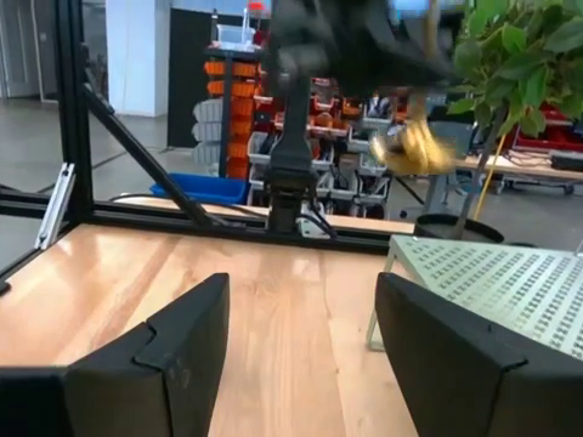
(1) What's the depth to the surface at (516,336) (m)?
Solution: 0.071
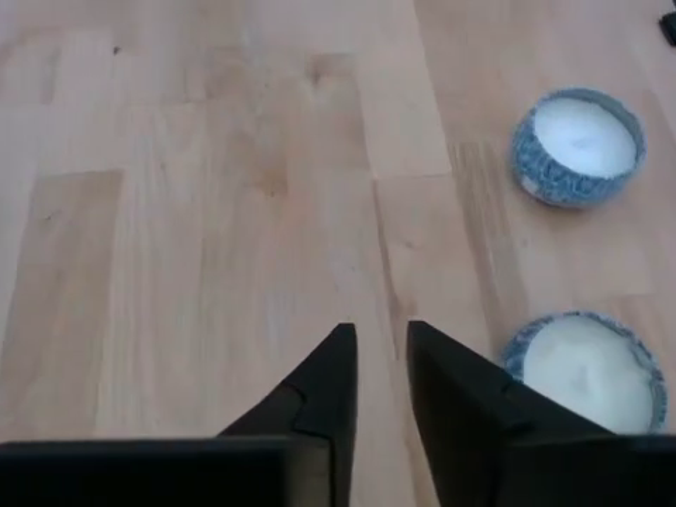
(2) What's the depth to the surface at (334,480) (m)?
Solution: 0.058
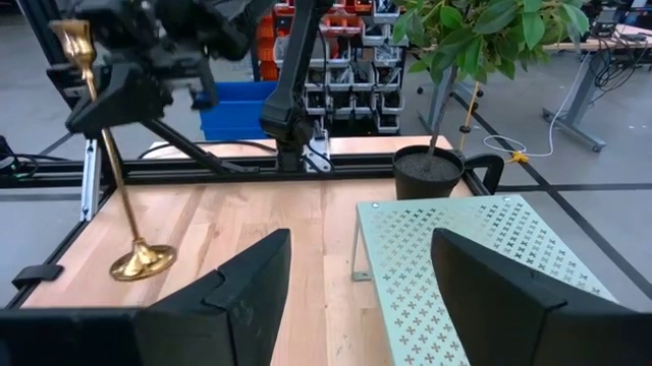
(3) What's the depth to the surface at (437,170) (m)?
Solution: 0.570
